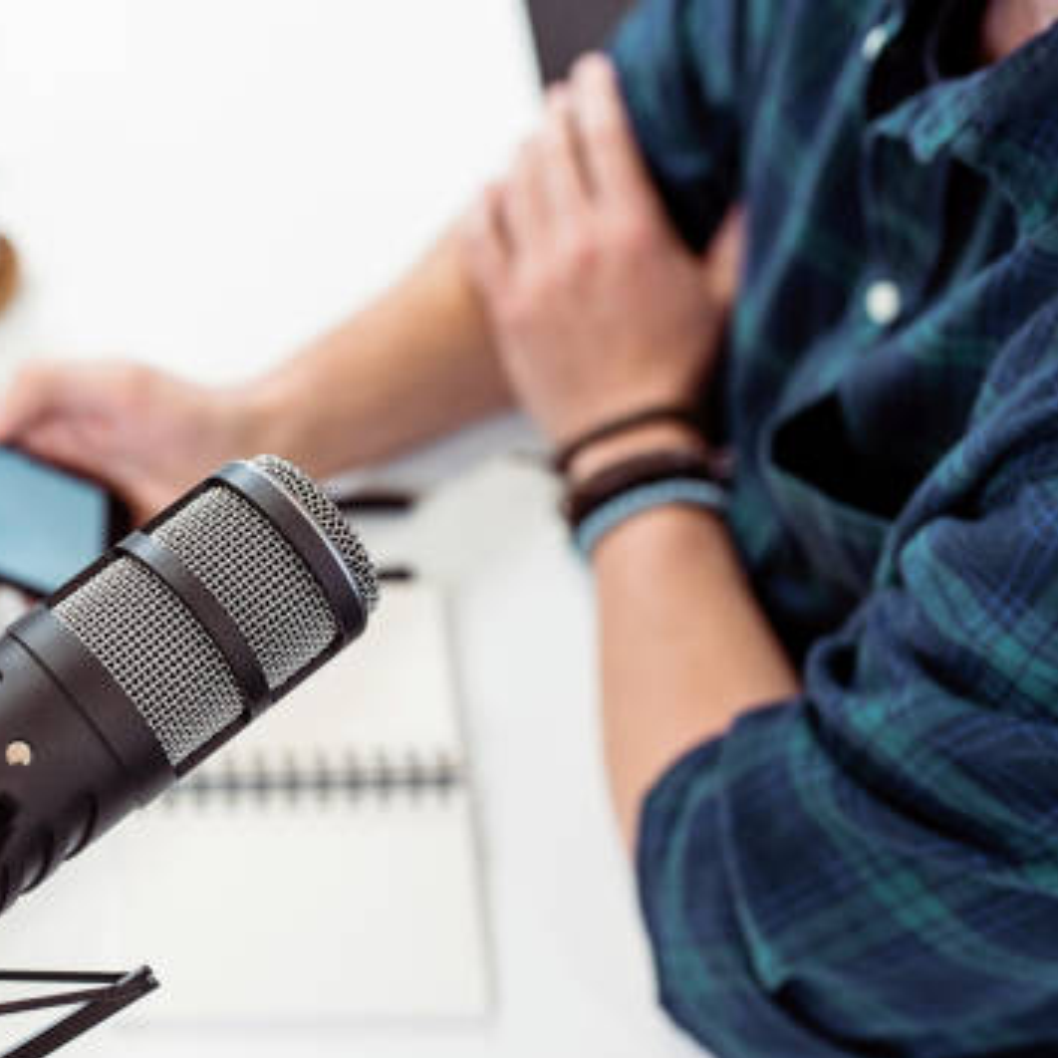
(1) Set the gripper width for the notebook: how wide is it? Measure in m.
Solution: 0.161m.
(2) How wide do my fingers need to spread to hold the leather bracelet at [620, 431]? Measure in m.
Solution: 0.009m.
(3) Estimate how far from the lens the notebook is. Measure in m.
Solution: 0.852m.
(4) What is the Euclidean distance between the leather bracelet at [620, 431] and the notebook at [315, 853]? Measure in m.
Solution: 0.258m.
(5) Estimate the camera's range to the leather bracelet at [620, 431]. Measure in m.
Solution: 0.934m.
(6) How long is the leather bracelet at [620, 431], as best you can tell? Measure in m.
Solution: 0.075m.
